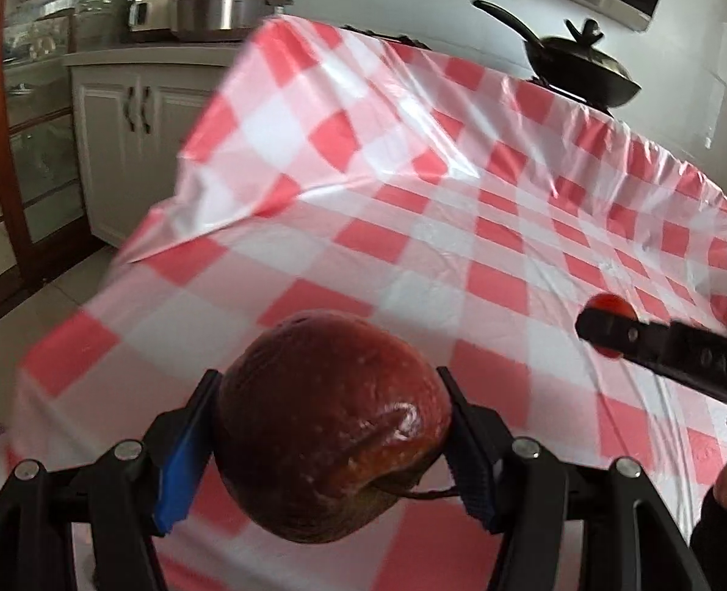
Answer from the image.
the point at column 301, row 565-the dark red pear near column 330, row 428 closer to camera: the dark red pear near column 330, row 428
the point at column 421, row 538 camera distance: 0.136 m
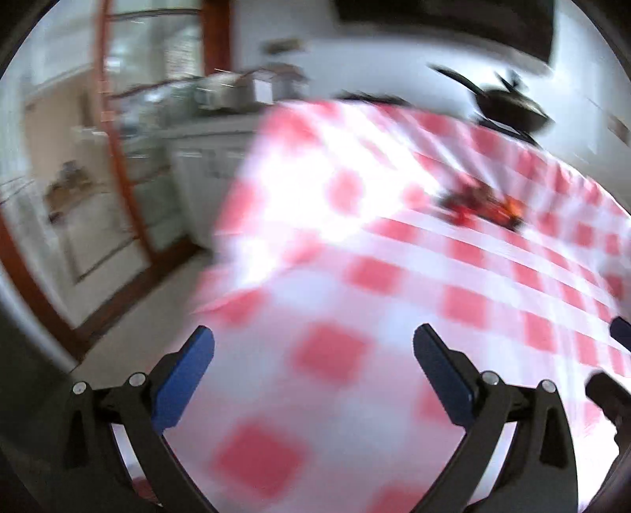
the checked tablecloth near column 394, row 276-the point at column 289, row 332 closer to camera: the point at column 289, row 332
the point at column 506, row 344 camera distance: 0.185 m
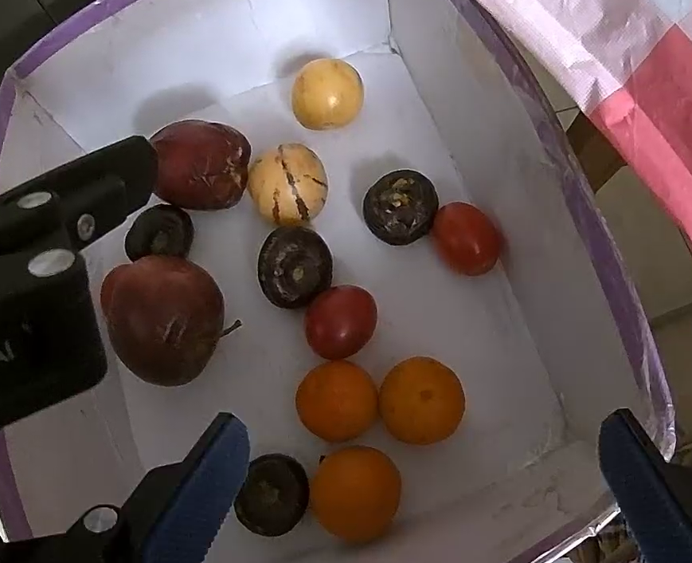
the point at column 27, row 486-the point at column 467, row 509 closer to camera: the point at column 27, row 486
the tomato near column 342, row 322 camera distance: 0.239 m
